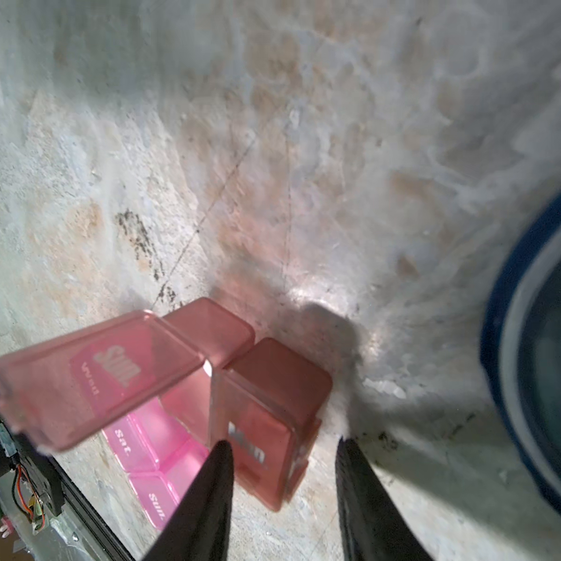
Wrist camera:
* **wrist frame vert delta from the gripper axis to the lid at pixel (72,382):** Up 3.0 centimeters.
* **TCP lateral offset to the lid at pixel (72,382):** Left 5.3 centimeters.
